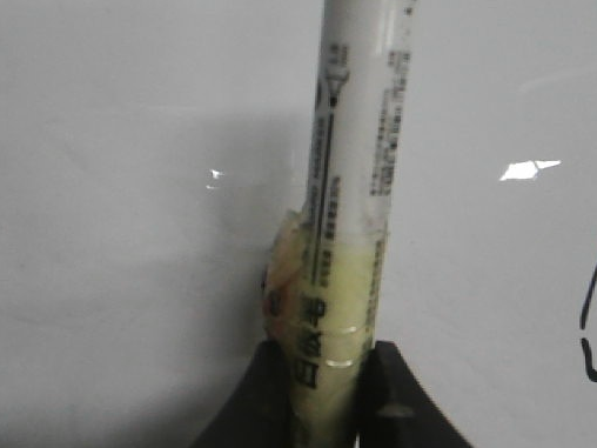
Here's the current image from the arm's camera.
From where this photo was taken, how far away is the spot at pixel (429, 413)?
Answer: 3.4 inches
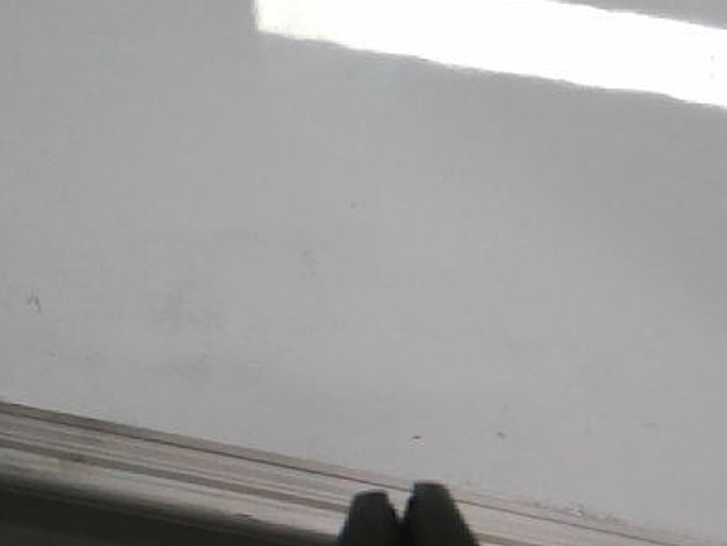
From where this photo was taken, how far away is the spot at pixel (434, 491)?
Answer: 4.4 inches
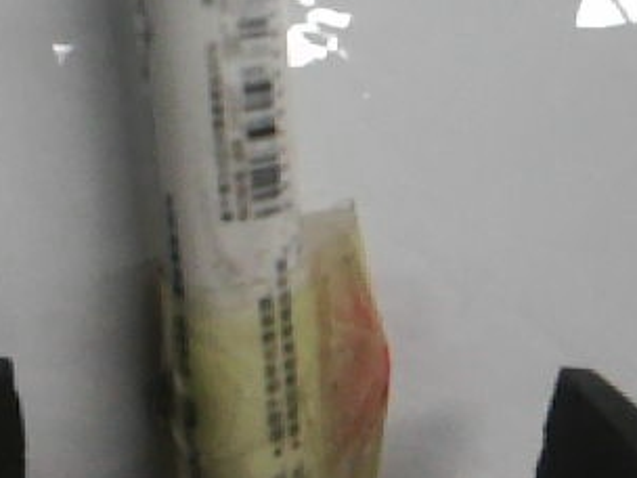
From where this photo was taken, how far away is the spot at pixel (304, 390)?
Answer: 4.5 inches
